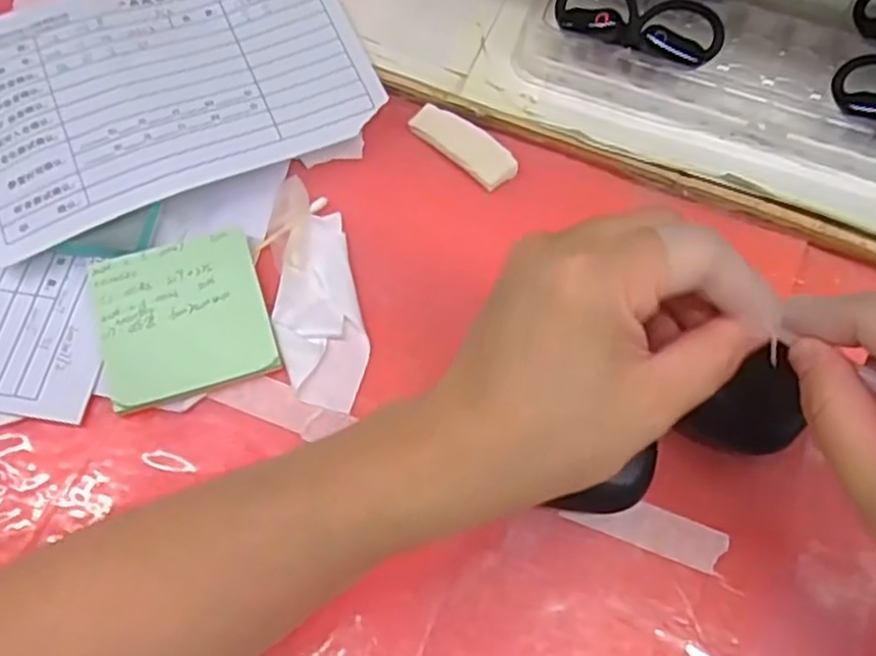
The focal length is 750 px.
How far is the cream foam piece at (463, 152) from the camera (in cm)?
39.9
